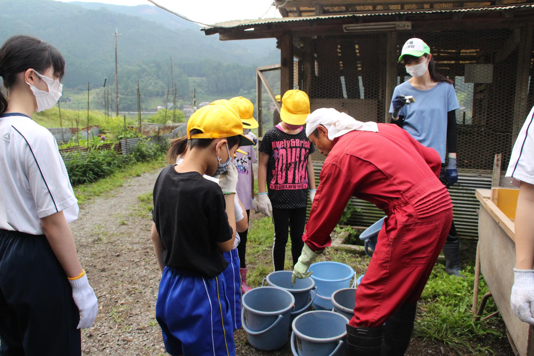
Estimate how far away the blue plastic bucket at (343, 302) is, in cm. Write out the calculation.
Edge pixels: (349, 287), (349, 320)
Physical span ≈ 24.4 cm
Apparent span = 320 − 287 = 33 px
Focal length ≈ 360 px
Depth = focal length × physical span ÷ apparent span = 360 × 24.4 ÷ 33 = 266.2 cm
